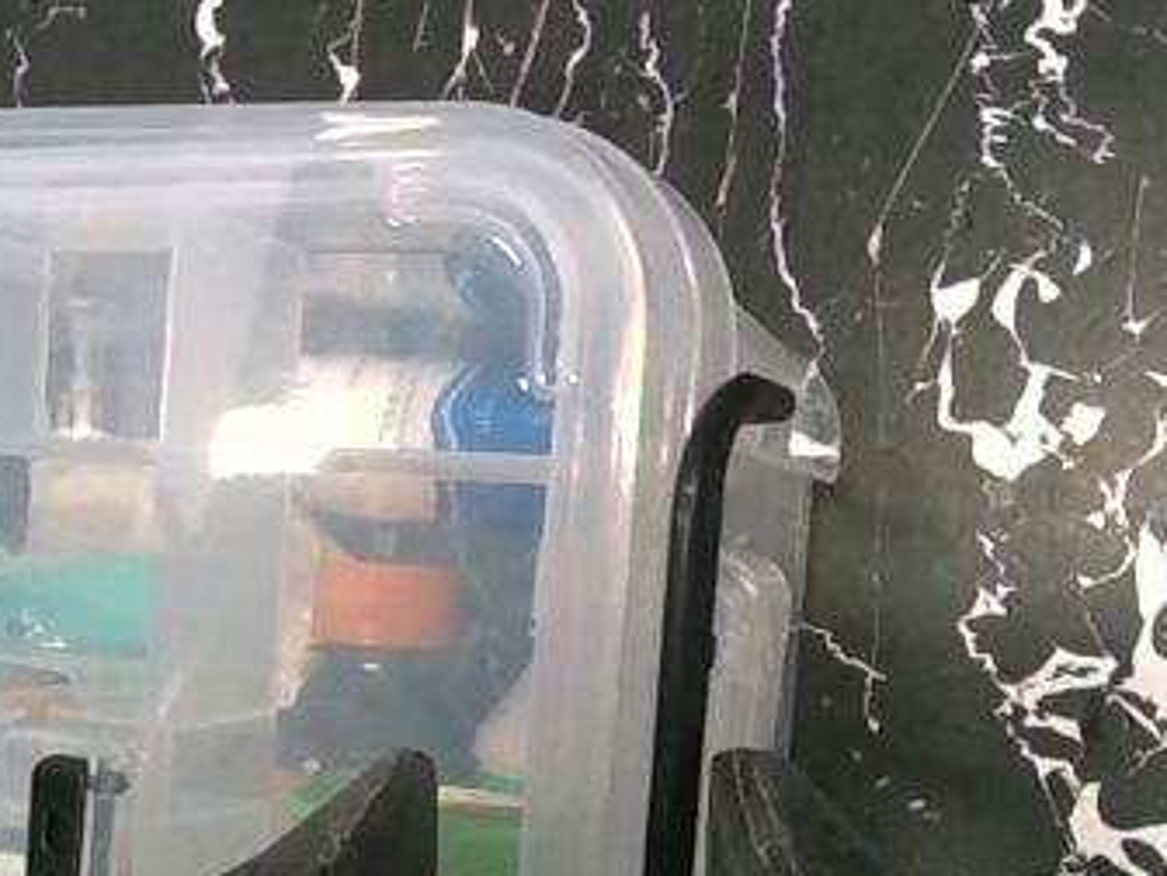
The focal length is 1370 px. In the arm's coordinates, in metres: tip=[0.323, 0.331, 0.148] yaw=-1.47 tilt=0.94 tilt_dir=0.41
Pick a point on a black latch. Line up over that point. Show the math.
Black latch: pixel (672, 783)
Going straight down, the gripper lands at: (578, 773)
Error right in the image ≈ 0.010 m
Error up in the image ≈ -0.001 m
Image right, in the arm's axes = (cos(yaw), sin(yaw)) = (cos(-1.47), sin(-1.47)) = (0.101, -0.995)
Image up, in the arm's axes = (-sin(yaw), cos(yaw)) = (0.995, 0.101)
Move = error right × image right + error up × image up = 0.010 × (0.101, -0.995) + (-0.001) × (0.995, 0.101) = (0.000, -0.010) m
Goal = tip + move = (0.323, 0.331) + (0.000, -0.010) = (0.323, 0.321) m
Distance to move = √(0.000² + (-0.010)²) = 0.010 m
Already lined up (within 0.02 m)? 0.010 < 0.02, so yes
